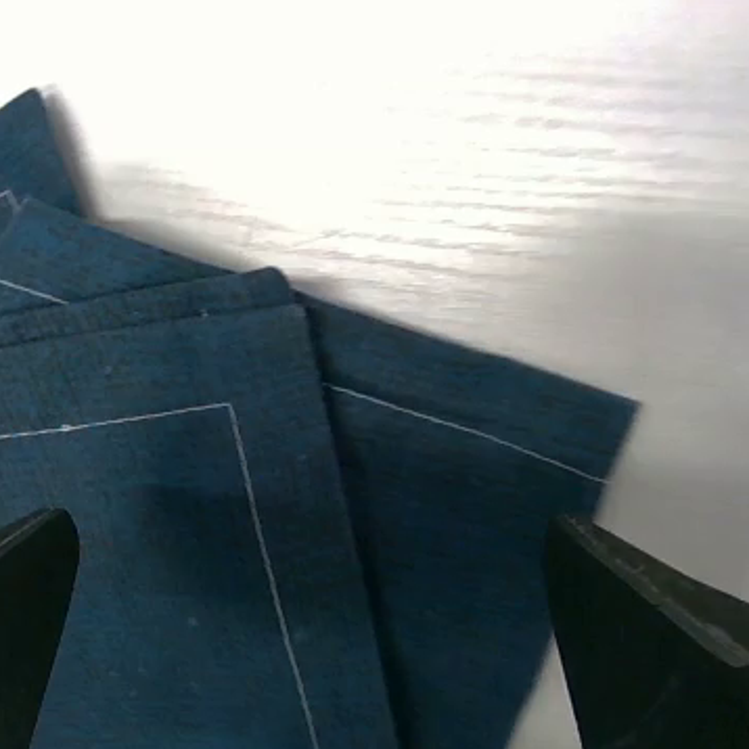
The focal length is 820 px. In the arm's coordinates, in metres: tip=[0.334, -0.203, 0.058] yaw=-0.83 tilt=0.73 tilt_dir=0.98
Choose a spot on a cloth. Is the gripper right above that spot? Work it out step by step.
Cloth: at (289, 687)
Where the gripper would land: (344, 489)
Offset right in the image ≈ -0.014 m
Offset up in the image ≈ -0.051 m
Image right, in the arm's axes = (cos(yaw), sin(yaw)) = (cos(-0.83), sin(-0.83)) = (0.675, -0.738)
Image up, in the arm's axes = (-sin(yaw), cos(yaw)) = (0.738, 0.675)
Move = offset right × image right + offset up × image up = -0.014 × (0.675, -0.738) + (-0.051) × (0.738, 0.675) = (-0.047, -0.024) m
New position = tip + move = (0.334, -0.203) + (-0.047, -0.024) = (0.287, -0.227) m
Length of the move = √((-0.047)² + (-0.024)²) = 0.053 m
Lined up (within 0.02 m)? 0.053 ≥ 0.02, so no
